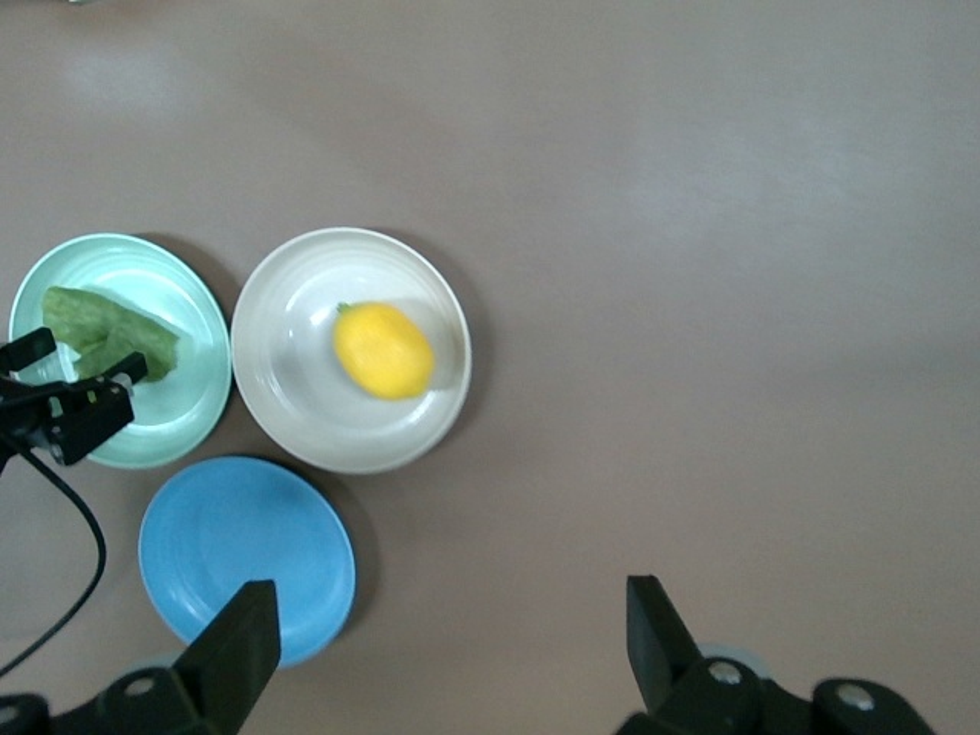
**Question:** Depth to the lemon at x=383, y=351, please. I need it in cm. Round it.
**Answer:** The depth is 43 cm.

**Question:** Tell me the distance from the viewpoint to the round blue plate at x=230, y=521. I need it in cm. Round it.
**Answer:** The camera is 51 cm from the round blue plate at x=230, y=521.

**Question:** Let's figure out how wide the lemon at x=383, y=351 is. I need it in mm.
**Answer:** My estimate is 71 mm.

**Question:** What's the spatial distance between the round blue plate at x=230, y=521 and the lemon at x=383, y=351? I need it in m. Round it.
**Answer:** Looks like 0.23 m.

